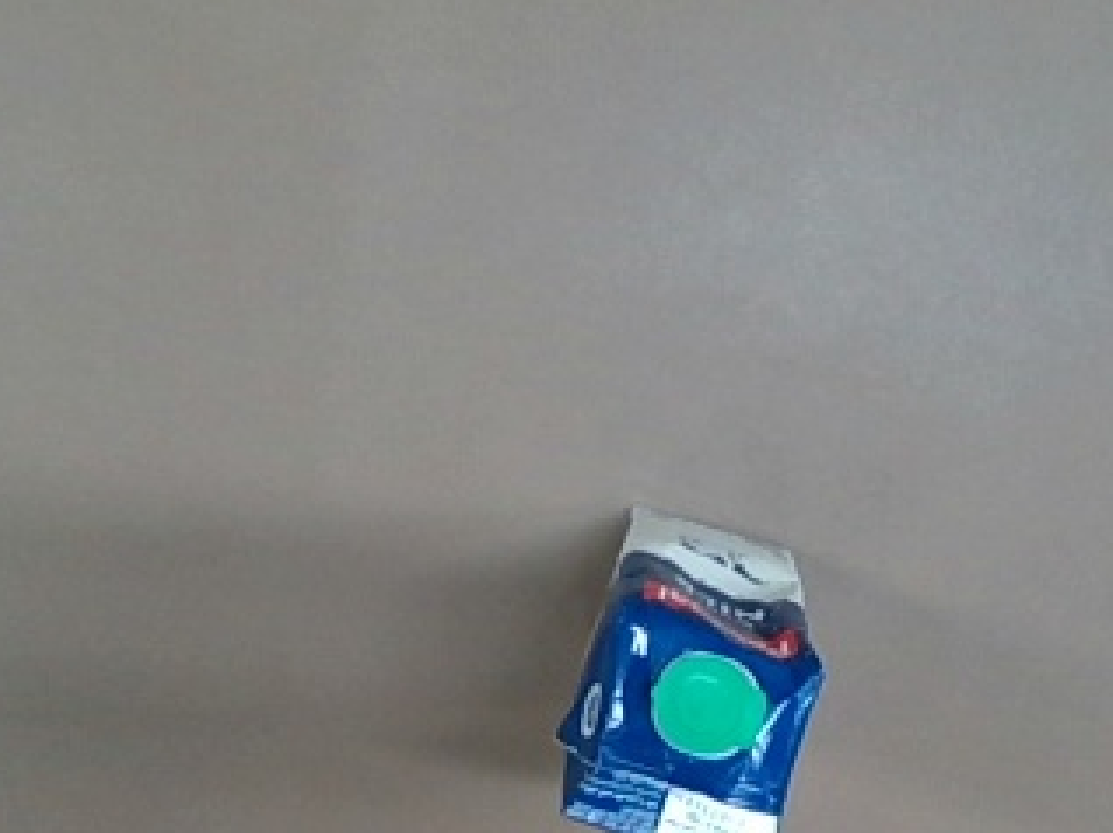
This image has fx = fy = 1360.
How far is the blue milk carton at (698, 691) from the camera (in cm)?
43.1
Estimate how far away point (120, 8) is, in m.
0.571
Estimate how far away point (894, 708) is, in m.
0.627
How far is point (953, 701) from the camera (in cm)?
62.6
